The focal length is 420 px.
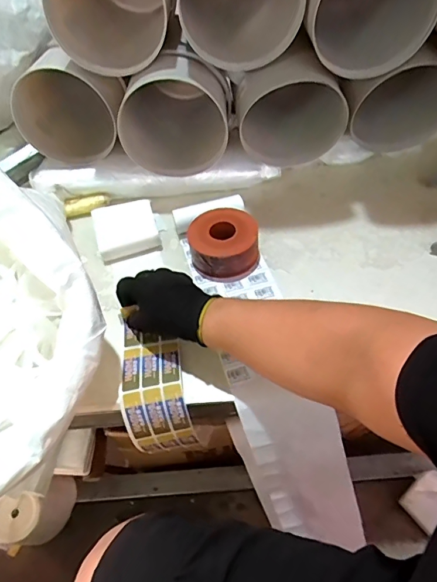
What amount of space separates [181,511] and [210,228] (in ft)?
1.882

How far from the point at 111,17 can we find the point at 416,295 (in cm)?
65.1

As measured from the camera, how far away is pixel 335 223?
0.662 metres

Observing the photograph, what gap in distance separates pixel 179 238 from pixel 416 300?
0.355 m

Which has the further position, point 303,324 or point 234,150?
point 234,150

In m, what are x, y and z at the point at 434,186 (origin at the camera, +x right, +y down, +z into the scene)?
(0.357, -0.173, 0.701)

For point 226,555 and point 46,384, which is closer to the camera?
point 226,555

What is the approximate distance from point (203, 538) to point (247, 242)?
0.362 m

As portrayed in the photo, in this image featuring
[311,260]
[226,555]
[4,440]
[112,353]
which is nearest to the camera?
[226,555]

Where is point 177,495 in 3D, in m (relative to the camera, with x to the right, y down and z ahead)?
(-0.081, 0.408, 0.846)

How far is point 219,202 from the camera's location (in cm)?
65.4

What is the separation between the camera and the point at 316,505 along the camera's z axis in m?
0.567

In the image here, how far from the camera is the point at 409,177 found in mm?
709

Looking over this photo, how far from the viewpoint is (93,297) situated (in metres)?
0.449

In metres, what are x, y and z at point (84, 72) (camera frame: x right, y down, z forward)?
(-0.190, -0.309, 0.599)

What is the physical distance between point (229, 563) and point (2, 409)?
0.278 m

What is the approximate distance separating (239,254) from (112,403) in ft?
0.829

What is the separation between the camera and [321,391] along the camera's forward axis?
0.384 meters

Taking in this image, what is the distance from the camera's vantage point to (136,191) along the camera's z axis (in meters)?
0.707

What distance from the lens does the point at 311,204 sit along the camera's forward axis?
697 millimetres

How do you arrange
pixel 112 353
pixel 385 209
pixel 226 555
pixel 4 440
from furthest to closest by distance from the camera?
pixel 385 209, pixel 112 353, pixel 4 440, pixel 226 555

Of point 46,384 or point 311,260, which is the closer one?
point 46,384

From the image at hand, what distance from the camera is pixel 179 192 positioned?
712 mm
